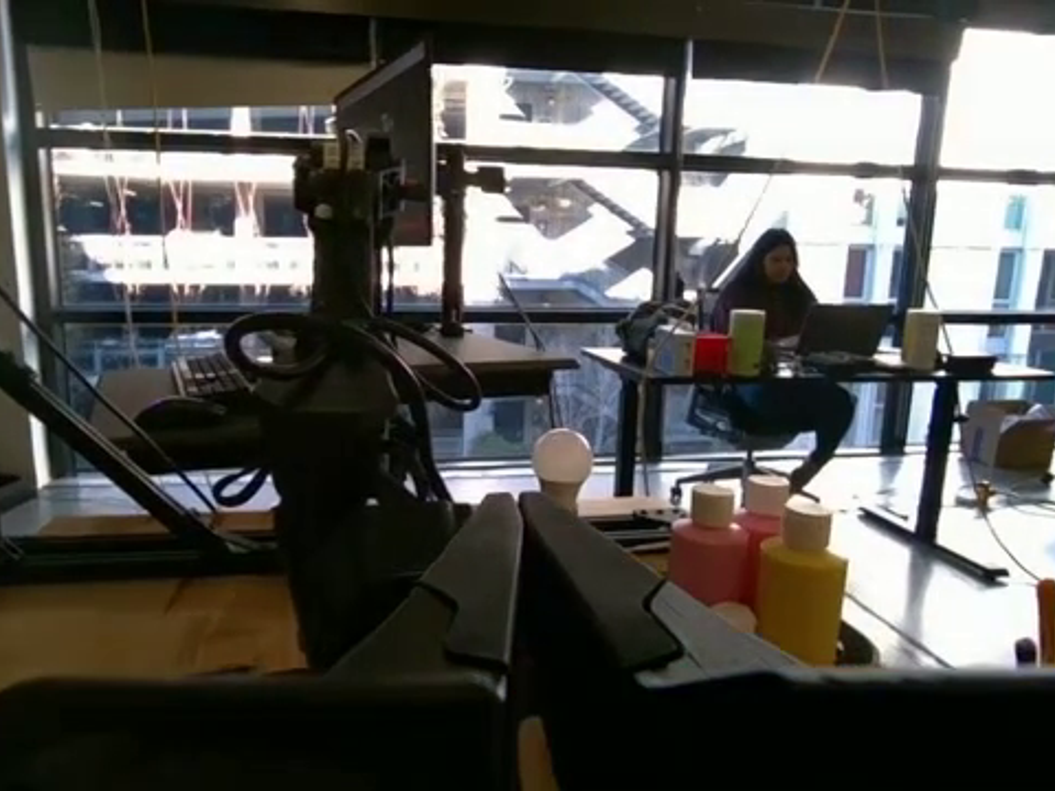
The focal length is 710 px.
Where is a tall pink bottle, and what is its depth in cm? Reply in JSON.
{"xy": [706, 539], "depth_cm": 45.3}
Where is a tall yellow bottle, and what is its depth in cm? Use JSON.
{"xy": [801, 570], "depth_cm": 41.8}
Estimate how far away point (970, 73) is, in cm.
377.3
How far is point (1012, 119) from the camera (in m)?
3.853
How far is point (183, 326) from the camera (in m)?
3.516
